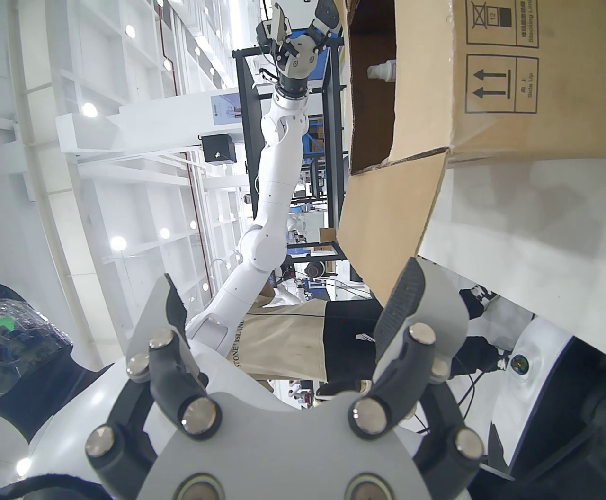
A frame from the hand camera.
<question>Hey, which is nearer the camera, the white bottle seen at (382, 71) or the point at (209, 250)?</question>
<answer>The white bottle seen at (382, 71).</answer>
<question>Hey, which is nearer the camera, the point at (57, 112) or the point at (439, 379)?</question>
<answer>The point at (439, 379).</answer>
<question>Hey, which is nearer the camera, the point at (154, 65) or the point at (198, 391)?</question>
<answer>The point at (198, 391).</answer>
